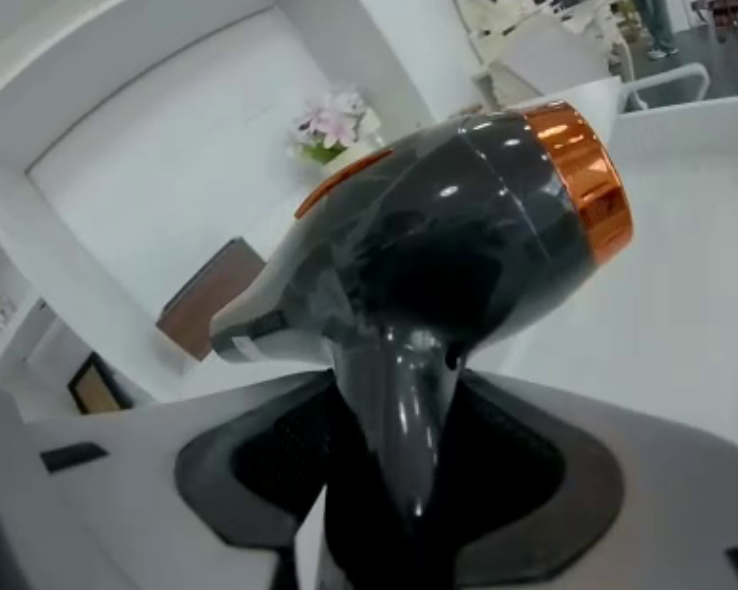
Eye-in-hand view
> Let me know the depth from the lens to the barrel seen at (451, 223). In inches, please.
2.5in
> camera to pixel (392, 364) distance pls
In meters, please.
0.075m
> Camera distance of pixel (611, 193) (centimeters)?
5.3cm
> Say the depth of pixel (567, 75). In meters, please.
0.426m
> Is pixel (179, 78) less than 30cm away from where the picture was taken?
no
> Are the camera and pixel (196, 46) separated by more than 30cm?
yes
